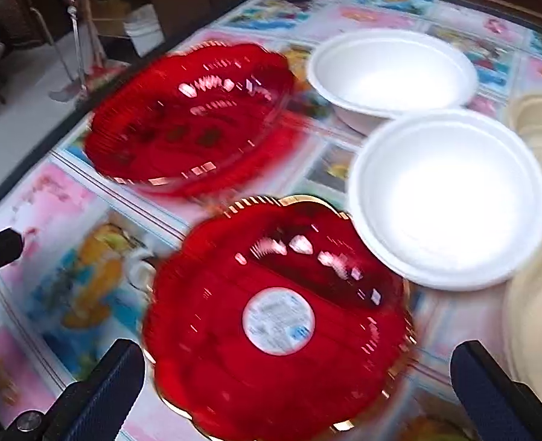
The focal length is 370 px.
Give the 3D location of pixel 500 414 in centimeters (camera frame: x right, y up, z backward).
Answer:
(5.5, -4.7, -6.8)

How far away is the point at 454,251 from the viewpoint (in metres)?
0.208

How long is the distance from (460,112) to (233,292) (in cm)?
20.4

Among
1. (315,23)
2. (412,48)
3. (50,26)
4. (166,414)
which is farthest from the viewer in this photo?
(50,26)

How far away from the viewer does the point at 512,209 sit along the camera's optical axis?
0.197 m

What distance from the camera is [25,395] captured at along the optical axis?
0.728 feet

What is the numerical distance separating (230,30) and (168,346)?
460mm

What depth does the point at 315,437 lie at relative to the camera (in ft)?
0.515

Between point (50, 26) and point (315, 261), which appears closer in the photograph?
point (315, 261)

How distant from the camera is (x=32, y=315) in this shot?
265 mm

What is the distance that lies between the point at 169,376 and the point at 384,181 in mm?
184

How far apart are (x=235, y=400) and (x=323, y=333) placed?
68 mm

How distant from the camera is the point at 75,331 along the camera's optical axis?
0.252 m

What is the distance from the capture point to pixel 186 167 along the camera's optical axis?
12.54 inches

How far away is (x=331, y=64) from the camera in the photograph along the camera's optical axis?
1.080 feet

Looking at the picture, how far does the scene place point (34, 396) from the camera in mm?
221

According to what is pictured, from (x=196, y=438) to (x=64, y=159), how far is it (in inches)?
13.49

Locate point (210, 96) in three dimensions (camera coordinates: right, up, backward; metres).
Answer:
(-0.065, 0.131, -0.376)

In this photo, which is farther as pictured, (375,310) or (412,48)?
(412,48)

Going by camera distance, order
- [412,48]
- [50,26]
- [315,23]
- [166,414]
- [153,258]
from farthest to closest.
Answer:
[50,26], [315,23], [412,48], [153,258], [166,414]

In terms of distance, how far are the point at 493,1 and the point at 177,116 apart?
1.126 metres

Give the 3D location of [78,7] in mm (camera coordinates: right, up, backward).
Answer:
(-1141, 1237, -1686)

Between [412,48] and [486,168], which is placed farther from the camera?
[412,48]
